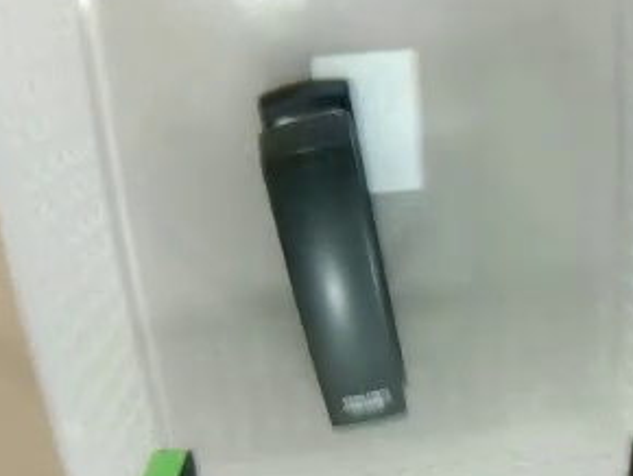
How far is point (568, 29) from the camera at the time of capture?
0.27 m

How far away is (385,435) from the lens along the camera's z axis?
0.31 meters

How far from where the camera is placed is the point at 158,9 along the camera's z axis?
266 millimetres

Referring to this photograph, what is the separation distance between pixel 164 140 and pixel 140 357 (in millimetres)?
84

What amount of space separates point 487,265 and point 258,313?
0.289 ft

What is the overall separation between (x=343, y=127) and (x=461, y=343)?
117 millimetres

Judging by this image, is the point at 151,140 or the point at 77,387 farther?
the point at 151,140

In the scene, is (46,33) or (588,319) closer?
(46,33)

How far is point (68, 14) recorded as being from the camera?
254mm

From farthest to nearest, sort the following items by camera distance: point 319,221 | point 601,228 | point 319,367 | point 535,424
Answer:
point 535,424
point 601,228
point 319,367
point 319,221

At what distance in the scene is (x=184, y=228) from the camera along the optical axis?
289mm

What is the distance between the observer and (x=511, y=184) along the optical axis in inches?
11.19

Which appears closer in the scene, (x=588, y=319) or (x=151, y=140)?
(x=151, y=140)

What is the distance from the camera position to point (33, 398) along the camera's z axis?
0.31 meters

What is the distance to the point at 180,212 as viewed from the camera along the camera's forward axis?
28.8 cm

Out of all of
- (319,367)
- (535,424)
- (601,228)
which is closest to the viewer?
(319,367)

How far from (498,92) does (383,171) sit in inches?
1.97

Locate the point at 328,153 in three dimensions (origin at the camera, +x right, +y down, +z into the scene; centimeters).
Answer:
(0.3, -2.4, 22.2)

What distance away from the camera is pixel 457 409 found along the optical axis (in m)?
0.31

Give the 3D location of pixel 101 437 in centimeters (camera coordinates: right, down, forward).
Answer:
(-7.2, 6.5, 25.2)

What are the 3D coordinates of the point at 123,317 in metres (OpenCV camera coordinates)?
(-0.073, 0.030, 0.291)

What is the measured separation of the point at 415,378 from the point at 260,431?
66 millimetres
